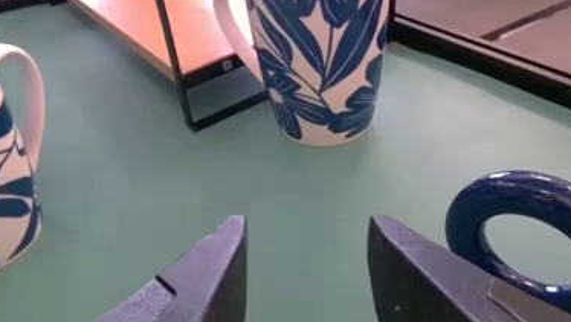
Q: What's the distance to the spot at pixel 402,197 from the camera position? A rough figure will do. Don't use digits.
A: twenty-nine centimetres
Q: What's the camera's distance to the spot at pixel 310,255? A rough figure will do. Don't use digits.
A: twenty-six centimetres
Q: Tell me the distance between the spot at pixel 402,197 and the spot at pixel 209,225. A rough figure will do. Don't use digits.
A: eleven centimetres
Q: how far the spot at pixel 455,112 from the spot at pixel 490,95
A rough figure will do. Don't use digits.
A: three centimetres
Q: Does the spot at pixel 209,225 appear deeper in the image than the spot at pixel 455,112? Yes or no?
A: no
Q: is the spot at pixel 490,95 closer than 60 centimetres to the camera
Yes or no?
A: yes
